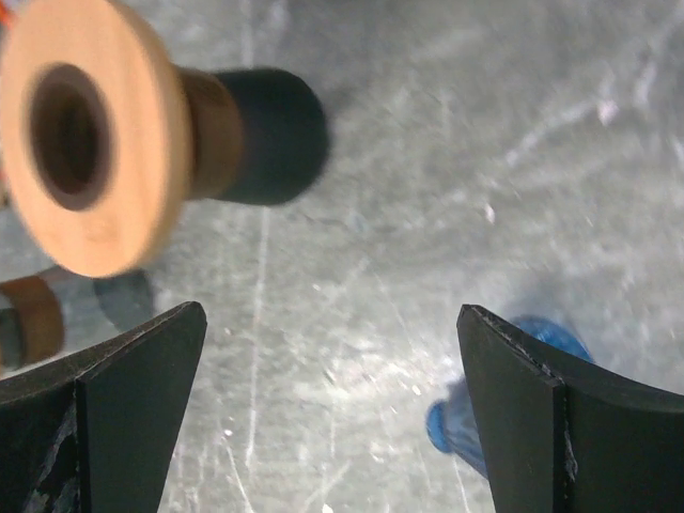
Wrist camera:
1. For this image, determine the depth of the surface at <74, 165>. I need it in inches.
Approximately 8.3 in.
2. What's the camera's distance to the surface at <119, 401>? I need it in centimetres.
Approximately 9.5 cm.
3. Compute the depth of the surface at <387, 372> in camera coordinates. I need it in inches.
Approximately 12.3 in.
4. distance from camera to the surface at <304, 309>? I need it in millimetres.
Approximately 336 mm.
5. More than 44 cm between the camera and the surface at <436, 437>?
No.
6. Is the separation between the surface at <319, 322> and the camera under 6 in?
No.
